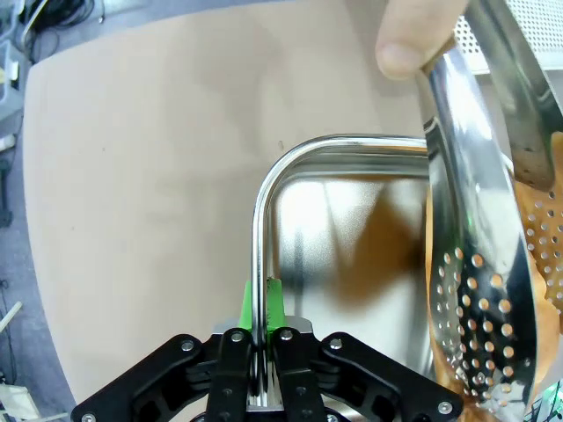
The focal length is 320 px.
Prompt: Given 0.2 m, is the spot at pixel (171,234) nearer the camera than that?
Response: no

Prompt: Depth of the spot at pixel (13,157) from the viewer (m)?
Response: 1.144 m

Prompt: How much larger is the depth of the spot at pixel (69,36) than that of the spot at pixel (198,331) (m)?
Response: 0.814 m

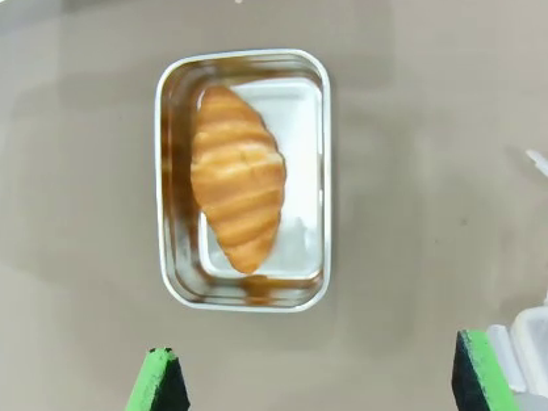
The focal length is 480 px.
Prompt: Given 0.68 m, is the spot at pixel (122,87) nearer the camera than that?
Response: yes

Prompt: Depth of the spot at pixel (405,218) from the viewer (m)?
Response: 0.365 m

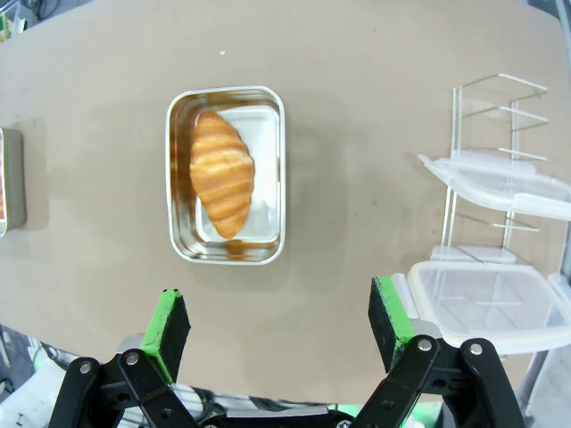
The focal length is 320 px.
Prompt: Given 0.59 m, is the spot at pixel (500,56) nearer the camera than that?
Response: yes

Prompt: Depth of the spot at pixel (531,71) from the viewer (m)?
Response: 0.312 m

